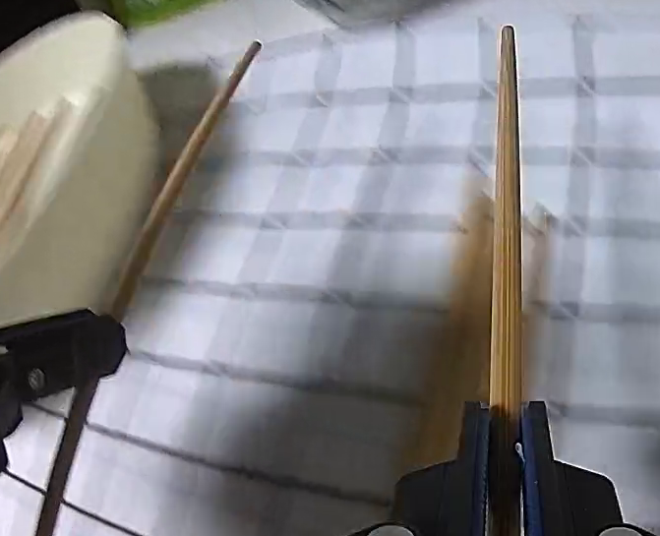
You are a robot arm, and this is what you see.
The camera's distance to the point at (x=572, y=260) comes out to 0.22 m.
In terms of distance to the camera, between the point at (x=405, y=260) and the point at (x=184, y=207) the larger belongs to the point at (x=184, y=207).
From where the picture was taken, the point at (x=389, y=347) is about 0.23 m away.
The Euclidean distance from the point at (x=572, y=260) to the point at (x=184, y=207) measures 0.21 m.
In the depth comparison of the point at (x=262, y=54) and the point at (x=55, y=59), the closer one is the point at (x=262, y=54).
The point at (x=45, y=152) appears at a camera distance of 0.40 m.
